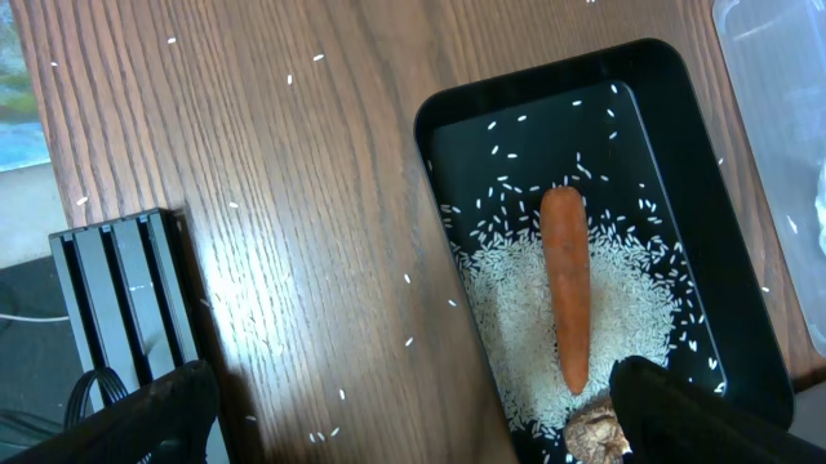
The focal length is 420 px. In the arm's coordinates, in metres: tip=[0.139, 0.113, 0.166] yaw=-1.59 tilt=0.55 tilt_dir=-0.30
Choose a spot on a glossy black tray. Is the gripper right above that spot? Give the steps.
Glossy black tray: pixel (704, 193)
Spot straight below the gripper: (368, 303)
Error right in the picture ≈ 0.219 m
Error up in the picture ≈ 0.073 m
Picture right, in the arm's axes = (cos(yaw), sin(yaw)) = (cos(-1.59), sin(-1.59)) = (-0.019, -1.000)
Picture up, in the arm's axes = (-sin(yaw), cos(yaw)) = (1.000, -0.019)
Move = error right · picture right + error up · picture up = 0.219 · (-0.019, -1.000) + 0.073 · (1.000, -0.019) = (0.069, -0.220) m
New position = tip + move = (0.139, 0.113) + (0.069, -0.220) = (0.208, -0.107) m
Distance to move = √(0.069² + (-0.220)²) = 0.231 m
Lined up (within 0.02 m)? 0.231 ≥ 0.02, so no
